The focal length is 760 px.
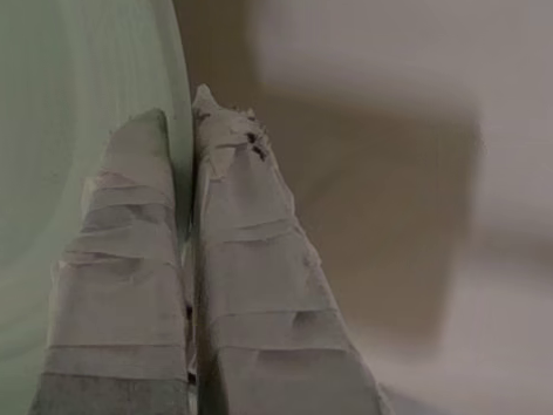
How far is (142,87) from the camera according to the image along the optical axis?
0.480 ft

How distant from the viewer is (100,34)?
0.491 ft

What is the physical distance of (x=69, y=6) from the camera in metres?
0.15

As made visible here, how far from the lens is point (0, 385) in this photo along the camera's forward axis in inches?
7.61

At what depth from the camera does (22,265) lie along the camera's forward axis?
0.19 m
